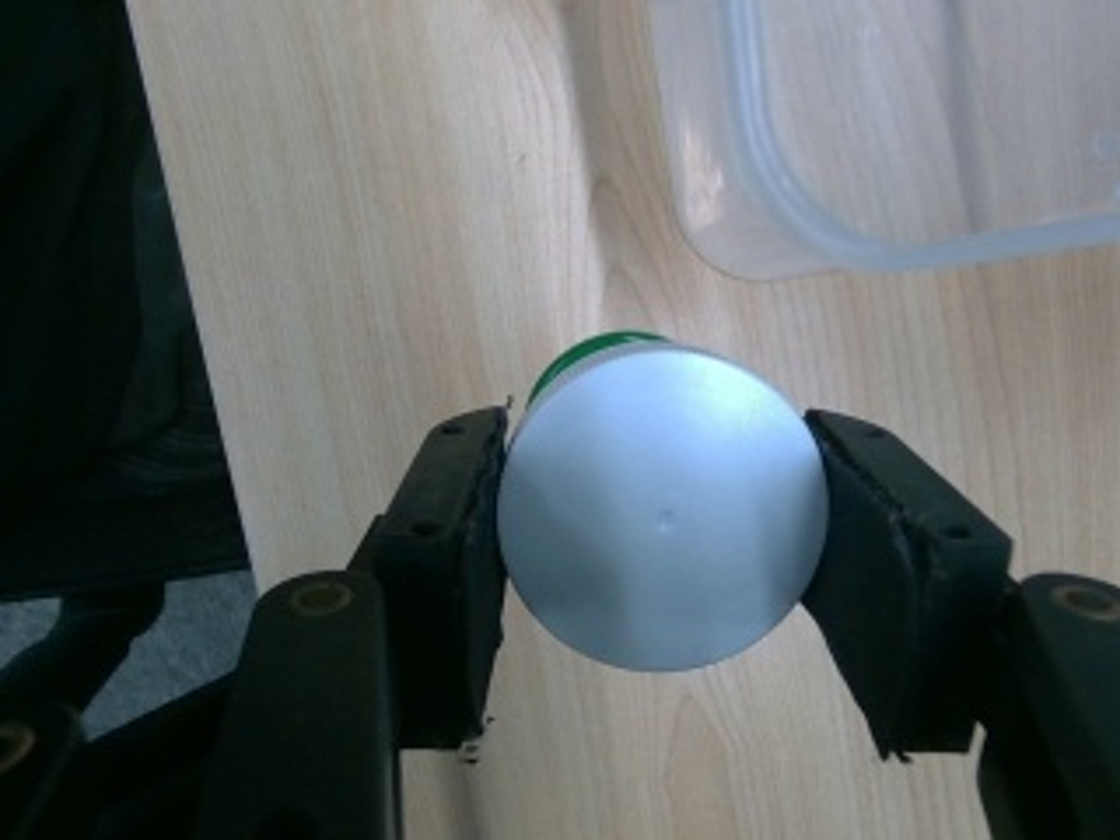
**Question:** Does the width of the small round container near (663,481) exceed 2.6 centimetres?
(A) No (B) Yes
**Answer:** (B) Yes

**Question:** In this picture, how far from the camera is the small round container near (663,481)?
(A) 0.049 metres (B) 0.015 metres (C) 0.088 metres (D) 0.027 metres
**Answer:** (C) 0.088 metres

